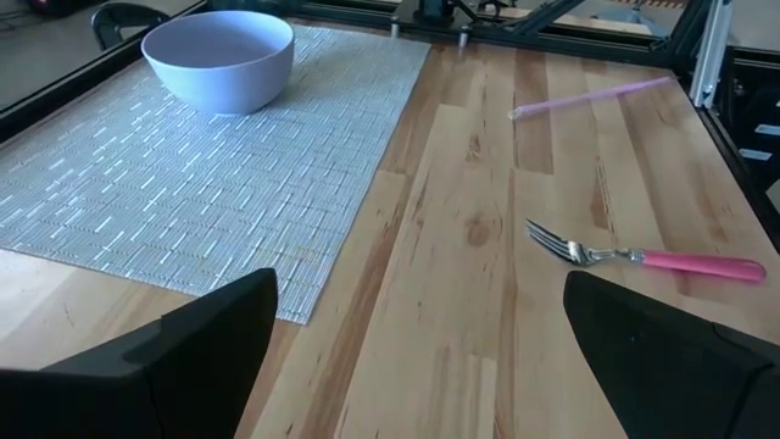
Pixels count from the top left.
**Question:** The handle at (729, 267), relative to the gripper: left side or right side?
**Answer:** That's right.

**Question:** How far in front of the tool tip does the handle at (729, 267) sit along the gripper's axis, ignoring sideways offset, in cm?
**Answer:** Looks like 18.4 cm.

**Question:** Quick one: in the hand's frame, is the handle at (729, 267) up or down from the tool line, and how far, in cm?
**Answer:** Move 8.4 cm down.

